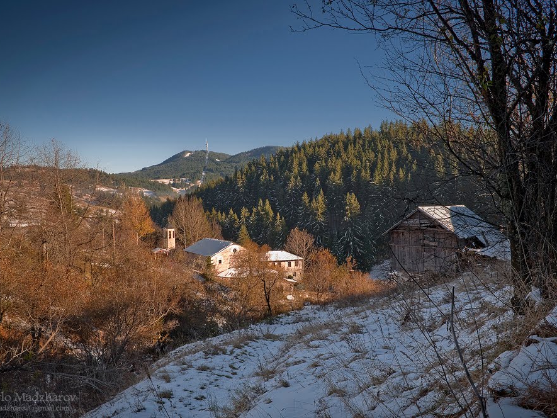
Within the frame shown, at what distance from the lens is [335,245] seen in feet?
156

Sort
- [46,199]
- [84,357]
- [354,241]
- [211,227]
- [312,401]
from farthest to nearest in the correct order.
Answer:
[211,227] → [354,241] → [46,199] → [84,357] → [312,401]

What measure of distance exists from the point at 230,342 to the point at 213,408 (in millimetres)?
3701

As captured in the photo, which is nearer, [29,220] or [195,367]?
[195,367]

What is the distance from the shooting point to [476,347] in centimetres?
286

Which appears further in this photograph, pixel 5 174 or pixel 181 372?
pixel 5 174

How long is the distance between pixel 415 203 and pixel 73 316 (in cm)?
1378

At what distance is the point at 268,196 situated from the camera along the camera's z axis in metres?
73.8

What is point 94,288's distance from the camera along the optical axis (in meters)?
14.4

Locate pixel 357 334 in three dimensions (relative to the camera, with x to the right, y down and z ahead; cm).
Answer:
(131, 210, 531)

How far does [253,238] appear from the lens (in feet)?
190

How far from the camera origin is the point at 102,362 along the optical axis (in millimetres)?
9710

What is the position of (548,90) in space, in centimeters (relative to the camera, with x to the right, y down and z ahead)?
(231, -101, 274)

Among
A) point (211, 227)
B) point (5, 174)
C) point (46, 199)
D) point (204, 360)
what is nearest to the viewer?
point (204, 360)

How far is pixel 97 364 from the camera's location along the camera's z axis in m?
9.76

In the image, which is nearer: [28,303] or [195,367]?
[195,367]

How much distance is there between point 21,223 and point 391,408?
16.6 meters

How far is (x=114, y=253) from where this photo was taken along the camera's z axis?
1758 centimetres

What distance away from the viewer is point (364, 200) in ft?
184

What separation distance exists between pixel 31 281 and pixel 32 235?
3394 millimetres

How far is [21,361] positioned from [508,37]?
43.0 ft

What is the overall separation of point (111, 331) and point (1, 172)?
308 inches

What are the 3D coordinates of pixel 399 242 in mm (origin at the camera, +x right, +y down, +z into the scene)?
(5168, 1409, 13560)
